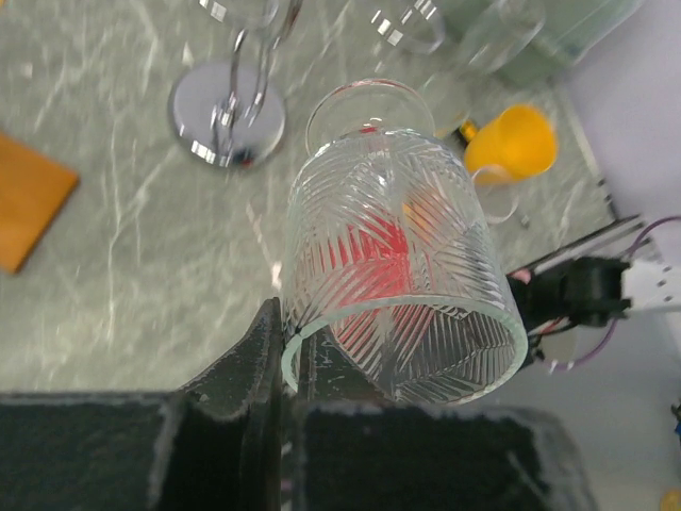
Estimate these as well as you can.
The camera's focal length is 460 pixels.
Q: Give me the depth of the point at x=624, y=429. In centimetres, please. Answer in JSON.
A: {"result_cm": 73}
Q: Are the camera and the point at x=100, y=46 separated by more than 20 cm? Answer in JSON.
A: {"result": true}
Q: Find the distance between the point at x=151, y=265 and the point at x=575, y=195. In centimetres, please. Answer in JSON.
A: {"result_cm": 67}
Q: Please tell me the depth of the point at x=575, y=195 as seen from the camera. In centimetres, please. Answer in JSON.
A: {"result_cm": 78}
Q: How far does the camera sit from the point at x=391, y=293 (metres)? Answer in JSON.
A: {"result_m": 0.11}
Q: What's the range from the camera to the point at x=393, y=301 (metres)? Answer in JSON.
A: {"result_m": 0.11}
